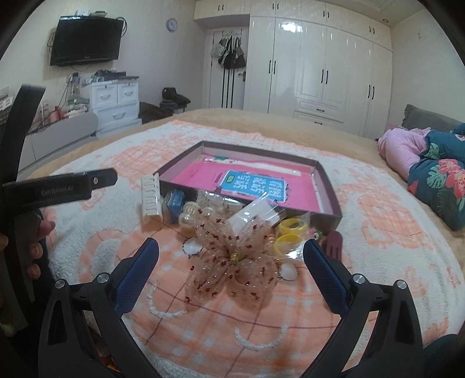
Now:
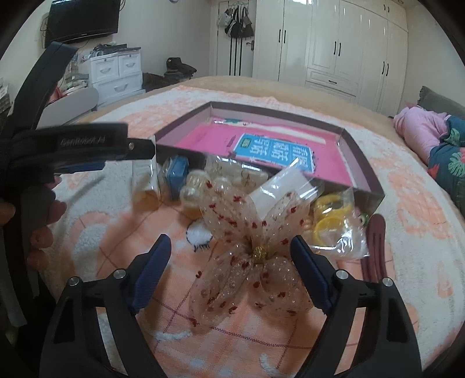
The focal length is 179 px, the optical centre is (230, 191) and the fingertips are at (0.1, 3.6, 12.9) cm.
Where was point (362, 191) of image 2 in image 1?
[322, 214]
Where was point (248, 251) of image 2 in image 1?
[226, 256]
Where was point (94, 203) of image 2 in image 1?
[109, 223]
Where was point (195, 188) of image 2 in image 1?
[189, 214]
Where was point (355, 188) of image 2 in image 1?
[316, 212]
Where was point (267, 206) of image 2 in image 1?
[240, 226]
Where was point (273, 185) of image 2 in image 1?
[245, 212]
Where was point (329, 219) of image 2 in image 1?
[287, 235]
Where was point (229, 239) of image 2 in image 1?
[213, 247]
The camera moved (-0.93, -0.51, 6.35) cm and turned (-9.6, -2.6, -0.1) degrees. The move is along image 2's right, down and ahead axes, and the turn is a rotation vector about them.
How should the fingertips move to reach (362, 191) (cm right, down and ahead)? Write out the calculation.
Match in image 1: (322, 214)
Lens distortion: too large to triangulate
Depth by eye ≈ 15.2 cm
Right of the camera ≈ 14.0 cm
Down from the camera ≈ 0.0 cm
Offset = (right, down, depth) − fingertips = (14.0, 0.0, 15.2) − (0.1, 3.6, 12.9) = (13.9, -3.6, 2.3) cm
Would closing now pinch that exact spot? no
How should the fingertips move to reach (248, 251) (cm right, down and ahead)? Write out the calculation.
Match in image 1: (226, 256)
Lens distortion: small
Corrected for the turn = (226, 256) rotated by (9.6, 2.6, 0.1) degrees = (234, 224)
Shift in y = 224 − 251 = -27 px
Pixels from centre = 224 − 191 = 33 px
Depth = (focal length × move down − pixels from centre × move ahead) ÷ shift = (179 × (-0.51) − 33 × 6.35) ÷ (-27) = (-91.29 − 209.55) ÷ (-27) = -300.84 ÷ (-27) = 11.1 cm
Right of the camera ≈ 1.1 cm
Down from the camera ≈ 3.9 cm
Offset = (right, down, depth) − fingertips = (1.1, 3.9, 11.1) − (0.1, 3.6, 12.9) = (1.0, 0.3, -1.8) cm
Would closing now pinch that exact spot? yes
